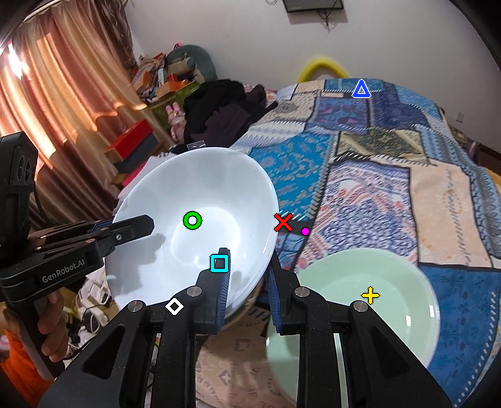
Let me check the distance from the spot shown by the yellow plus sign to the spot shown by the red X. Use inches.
6.5 inches.
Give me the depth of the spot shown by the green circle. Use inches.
6.4 inches.
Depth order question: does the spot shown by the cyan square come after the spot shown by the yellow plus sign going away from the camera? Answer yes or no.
No.
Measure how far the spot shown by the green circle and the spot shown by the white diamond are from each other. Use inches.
4.1 inches.
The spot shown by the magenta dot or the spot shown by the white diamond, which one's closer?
The spot shown by the white diamond.
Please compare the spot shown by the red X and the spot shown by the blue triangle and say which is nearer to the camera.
The spot shown by the red X.
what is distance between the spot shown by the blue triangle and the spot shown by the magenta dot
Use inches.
24.7 inches.
